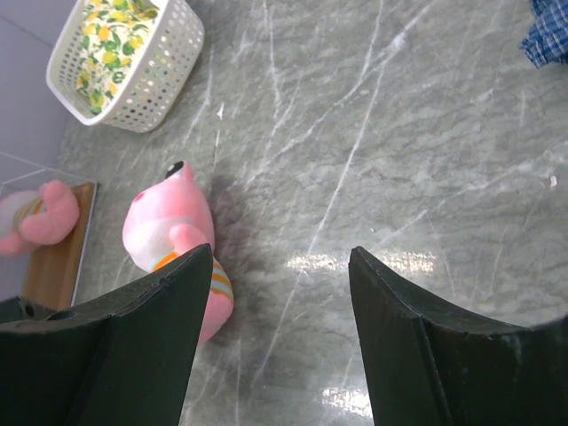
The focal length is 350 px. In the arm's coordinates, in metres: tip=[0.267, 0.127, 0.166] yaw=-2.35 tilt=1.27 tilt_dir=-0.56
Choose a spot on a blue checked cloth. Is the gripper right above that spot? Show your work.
Blue checked cloth: pixel (545, 44)
Going straight down, the gripper lands at: (403, 287)
Offset right in the picture ≈ 0.117 m
Offset up in the picture ≈ 0.129 m
Picture right, in the arm's axes = (cos(yaw), sin(yaw)) = (cos(-2.35), sin(-2.35)) = (-0.703, -0.711)
Picture up, in the arm's axes = (-sin(yaw), cos(yaw)) = (0.711, -0.703)
Move = offset right · picture right + offset up · picture up = 0.117 · (-0.703, -0.711) + 0.129 · (0.711, -0.703) = (0.009, -0.174) m
Target = tip + move = (0.267, 0.127) + (0.009, -0.174) = (0.276, -0.047) m
Length of the move = √(0.009² + (-0.174)²) = 0.174 m
Lined up (within 0.02 m)? 0.174 ≥ 0.02, so no
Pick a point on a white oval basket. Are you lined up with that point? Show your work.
White oval basket: pixel (158, 73)
Going straight down, the gripper lands at: (403, 287)
Offset right in the picture ≈ -0.279 m
Offset up in the picture ≈ 0.295 m
Picture right, in the arm's axes = (cos(yaw), sin(yaw)) = (cos(-2.35), sin(-2.35)) = (-0.703, -0.711)
Picture up, in the arm's axes = (-sin(yaw), cos(yaw)) = (0.711, -0.703)
Move = offset right · picture right + offset up · picture up = -0.279 · (-0.703, -0.711) + 0.295 · (0.711, -0.703) = (0.406, -0.009) m
Target = tip + move = (0.267, 0.127) + (0.406, -0.009) = (0.673, 0.118) m
Length of the move = √(0.406² + (-0.009)²) = 0.406 m
Lined up (within 0.02 m)? 0.406 ≥ 0.02, so no
